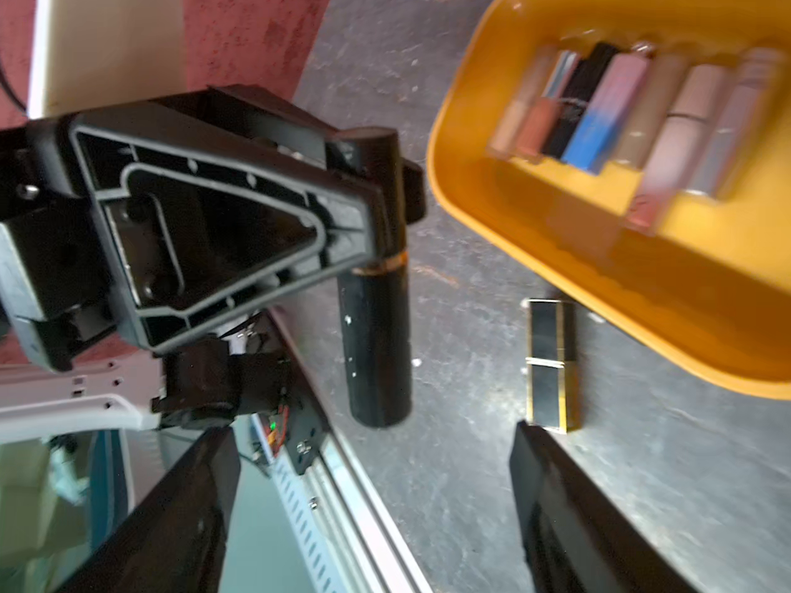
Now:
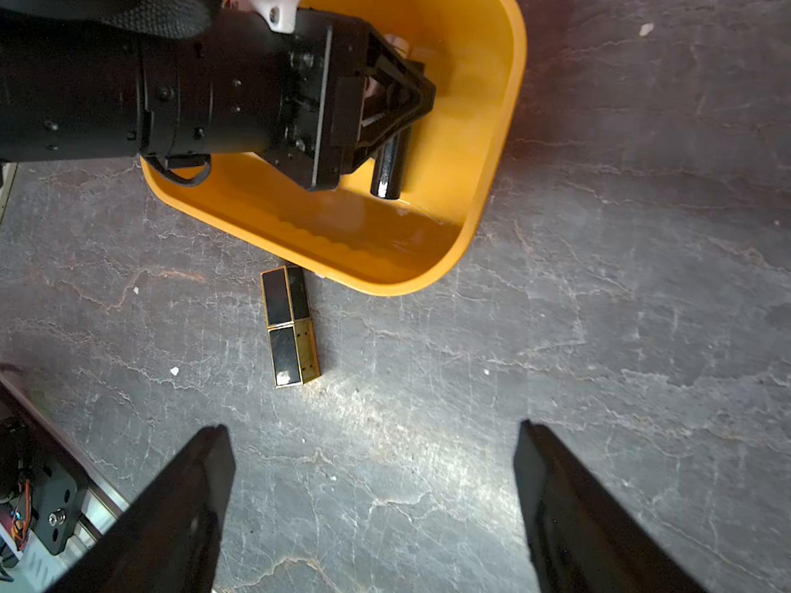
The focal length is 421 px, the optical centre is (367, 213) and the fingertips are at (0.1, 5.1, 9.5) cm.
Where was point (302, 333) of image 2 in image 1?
[566, 377]
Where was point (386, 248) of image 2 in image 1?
[706, 314]
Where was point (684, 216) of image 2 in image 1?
out of view
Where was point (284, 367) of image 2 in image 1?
[545, 408]
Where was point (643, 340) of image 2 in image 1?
out of view
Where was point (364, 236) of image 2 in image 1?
[671, 290]
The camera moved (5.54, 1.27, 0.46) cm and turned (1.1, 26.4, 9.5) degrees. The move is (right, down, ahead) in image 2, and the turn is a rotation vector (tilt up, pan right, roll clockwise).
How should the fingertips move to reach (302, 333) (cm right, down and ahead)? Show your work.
In image 1: (566, 377)
Lens distortion: small
Corrected for the turn = (566, 377) rotated by (-1.1, -26.4, -9.5) degrees = (382, 352)
Disparity in x = 382 - 302 = 80 px
Pixels from centre = 382 - 367 = 15 px
Depth = (focal length * move right - pixels from centre * move ahead) / disparity = (421 * 5.54 - 15 * 0.46) / 80 = (2332.34 - 6.9) / 80 = 2325.44 / 80 = 29.1 cm
Right of the camera: about -4.5 cm
Down from the camera: about 7.7 cm
Offset = (right, down, depth) - fingertips = (-4.5, 7.7, 29.1) - (0.1, 5.1, 9.5) = (-4.6, 2.6, 19.6) cm
Is that point where the fingertips would close? no
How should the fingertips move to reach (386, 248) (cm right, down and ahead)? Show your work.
In image 1: (706, 314)
Lens distortion: small
Corrected for the turn = (706, 314) rotated by (-1.1, -26.4, -9.5) degrees = (470, 269)
Disparity in x = 470 - 386 = 84 px
Pixels from centre = 470 - 367 = 103 px
Depth = (focal length * move right - pixels from centre * move ahead) / disparity = (421 * 5.54 - 103 * 0.46) / 84 = (2332.34 - 47.38) / 84 = 2284.96 / 84 = 27.2 cm
Right of the camera: about 1.2 cm
Down from the camera: about 2.1 cm
Offset = (right, down, depth) - fingertips = (1.2, 2.1, 27.2) - (0.1, 5.1, 9.5) = (1.1, -3.0, 17.7) cm
Is that point where the fingertips would close? no
